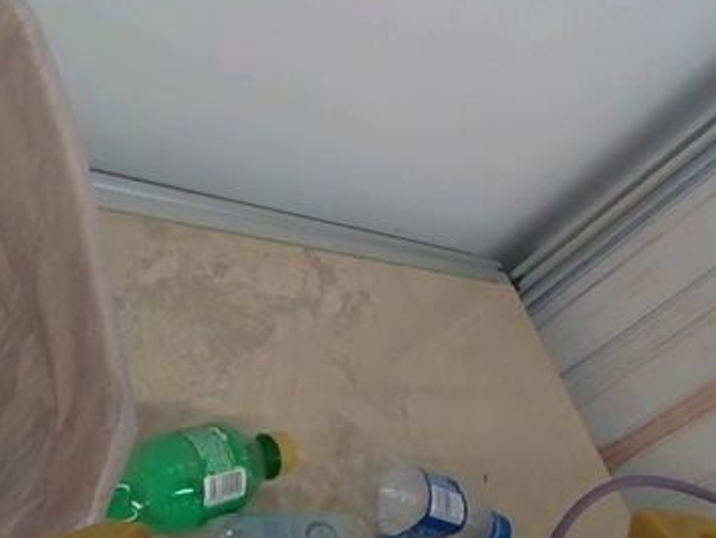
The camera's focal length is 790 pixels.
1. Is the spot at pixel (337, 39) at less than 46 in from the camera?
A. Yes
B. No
A
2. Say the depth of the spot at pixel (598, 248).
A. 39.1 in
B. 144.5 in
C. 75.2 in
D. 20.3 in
A
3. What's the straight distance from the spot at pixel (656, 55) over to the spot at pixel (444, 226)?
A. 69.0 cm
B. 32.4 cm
B
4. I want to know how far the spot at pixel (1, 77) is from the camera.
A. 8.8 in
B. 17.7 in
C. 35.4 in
A
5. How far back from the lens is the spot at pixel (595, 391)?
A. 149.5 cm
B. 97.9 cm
B
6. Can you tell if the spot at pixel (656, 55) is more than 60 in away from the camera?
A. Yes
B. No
B
